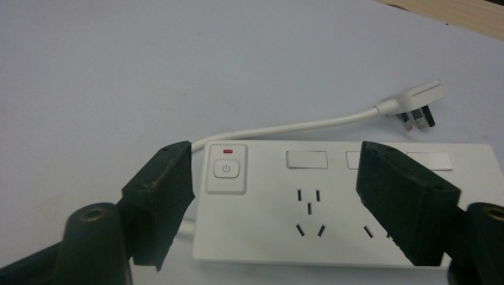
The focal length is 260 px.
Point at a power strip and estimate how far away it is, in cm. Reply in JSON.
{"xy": [284, 215], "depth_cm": 17.3}
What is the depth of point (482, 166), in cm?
18.2
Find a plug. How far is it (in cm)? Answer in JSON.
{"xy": [411, 101], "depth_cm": 19.8}
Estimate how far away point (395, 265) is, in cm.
15.9
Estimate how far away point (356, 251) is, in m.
0.163
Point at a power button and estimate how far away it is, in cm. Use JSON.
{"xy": [226, 166], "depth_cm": 18.8}
